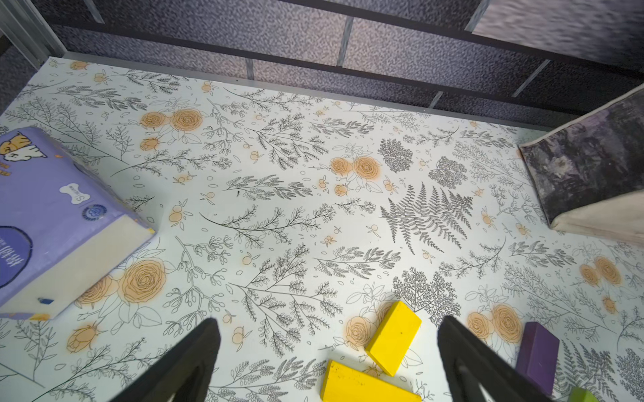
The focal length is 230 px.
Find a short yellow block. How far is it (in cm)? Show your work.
Position in the image: (393, 337)
Edges: (378, 365), (410, 309)
Span in pixels = √((410 - 378)² + (365 - 309)²) = 64 px
Physical span ≈ 6.2 cm
Depth = focal length × physical span / span in pixels = 230 × 6.2 / 64 = 22.3 cm
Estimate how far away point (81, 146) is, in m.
0.271
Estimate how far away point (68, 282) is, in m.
0.188
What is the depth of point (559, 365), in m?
0.262
